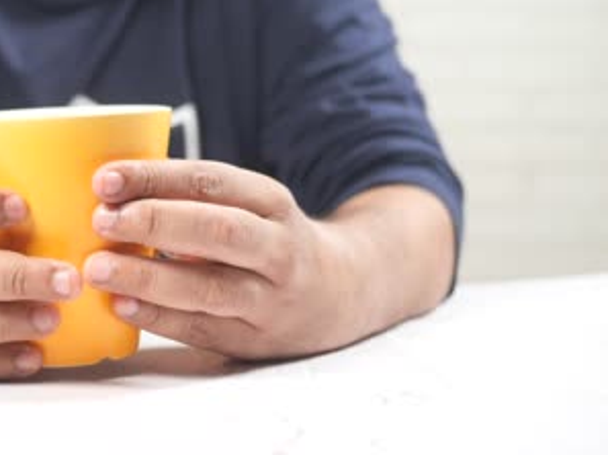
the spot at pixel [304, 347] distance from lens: 28.3 inches
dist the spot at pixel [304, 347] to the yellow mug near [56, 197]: 5.6 inches
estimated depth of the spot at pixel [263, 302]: 27.1 inches
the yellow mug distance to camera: 25.7 inches
